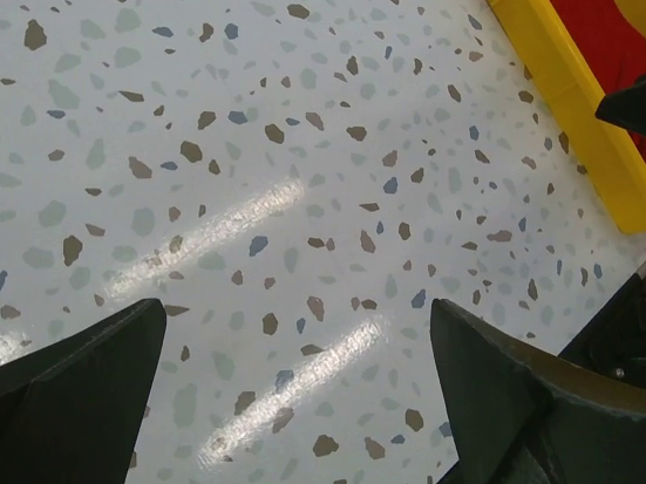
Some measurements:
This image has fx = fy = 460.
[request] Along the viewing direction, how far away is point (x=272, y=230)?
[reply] 36.0 cm
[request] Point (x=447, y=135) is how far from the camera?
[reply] 44.6 cm
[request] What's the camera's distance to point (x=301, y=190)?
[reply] 37.7 cm
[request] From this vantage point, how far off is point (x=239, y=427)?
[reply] 31.9 cm
